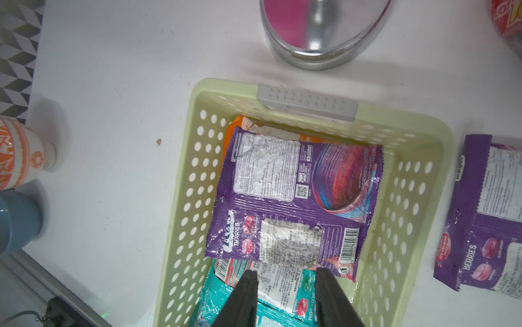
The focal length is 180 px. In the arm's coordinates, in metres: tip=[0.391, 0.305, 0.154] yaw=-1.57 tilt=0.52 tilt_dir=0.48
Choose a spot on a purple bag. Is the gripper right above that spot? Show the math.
Purple bag: at (282, 198)
Where the gripper would land: (297, 222)
Gap right in the image ≈ -0.016 m
Gap up in the image ≈ 0.023 m
Image right, in the arm's axes = (cos(yaw), sin(yaw)) = (cos(-1.57), sin(-1.57)) = (0.001, -1.000)
Image up, in the arm's axes = (-sin(yaw), cos(yaw)) = (1.000, 0.001)
Move = gap right × image right + gap up × image up = -0.016 × (0.001, -1.000) + 0.023 × (1.000, 0.001) = (0.023, 0.016) m
Goal = tip + move = (0.391, 0.305) + (0.023, 0.016) = (0.414, 0.321) m
Length of the move = √(0.023² + 0.016²) = 0.028 m
Lined up (within 0.02 m)? 0.028 ≥ 0.02, so no
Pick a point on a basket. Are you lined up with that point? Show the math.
Basket: at (180, 198)
Where the gripper would land: (297, 222)
Gap right in the image ≈ -0.110 m
Gap up in the image ≈ 0.024 m
Image right, in the arm's axes = (cos(yaw), sin(yaw)) = (cos(-1.57), sin(-1.57)) = (0.001, -1.000)
Image up, in the arm's axes = (-sin(yaw), cos(yaw)) = (1.000, 0.001)
Move = gap right × image right + gap up × image up = -0.110 × (0.001, -1.000) + 0.024 × (1.000, 0.001) = (0.024, 0.110) m
Goal = tip + move = (0.391, 0.305) + (0.024, 0.110) = (0.415, 0.415) m
Length of the move = √(0.024² + 0.110²) = 0.113 m
Lined up (within 0.02 m)? 0.113 ≥ 0.02, so no
